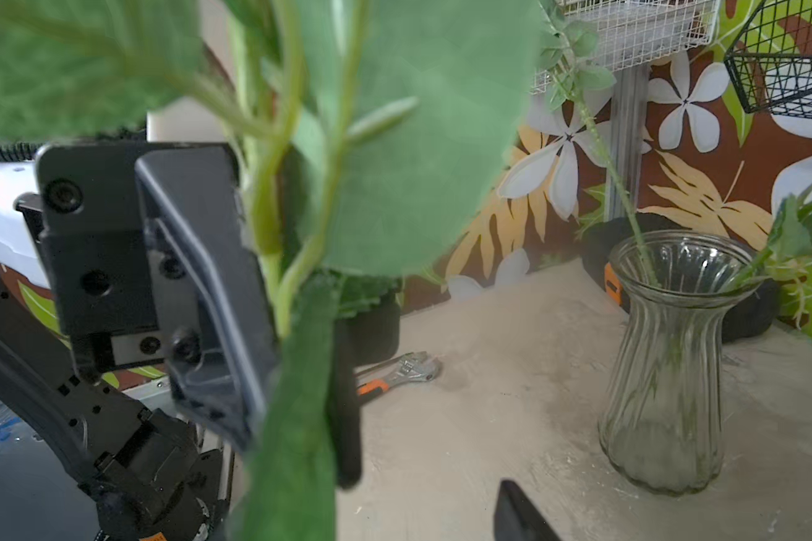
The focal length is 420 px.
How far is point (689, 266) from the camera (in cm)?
33.2
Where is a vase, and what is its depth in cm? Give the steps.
Location: (660, 421)
Endpoints: (667, 493), (685, 231)
Size in the image = √((685 - 667)² + (493 - 231)²) = 263 px
Real size ≈ 22.4 cm
Distance from the camera = focal length × real size / size in the image = 420 × 22.4 / 263 = 35.8 cm
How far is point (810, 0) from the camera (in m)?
0.435
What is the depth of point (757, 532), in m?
0.352
